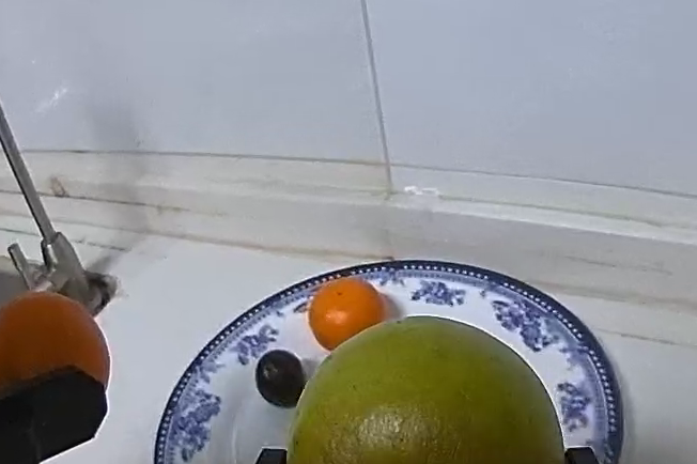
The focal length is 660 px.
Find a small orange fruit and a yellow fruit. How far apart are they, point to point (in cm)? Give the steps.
Small orange fruit: at (39, 335), depth ≈ 14.7 cm
Yellow fruit: at (424, 460), depth ≈ 9.6 cm
Difference across the image ≈ 10.0 cm
Depth difference = 14.7 − 9.6 = 5.1 cm
Total distance = √(difference across the image² + depth difference²) = √(10.0² + 5.1²) = 11.2 cm
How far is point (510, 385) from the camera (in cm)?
10.4
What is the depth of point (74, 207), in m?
0.496
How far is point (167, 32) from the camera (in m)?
0.376
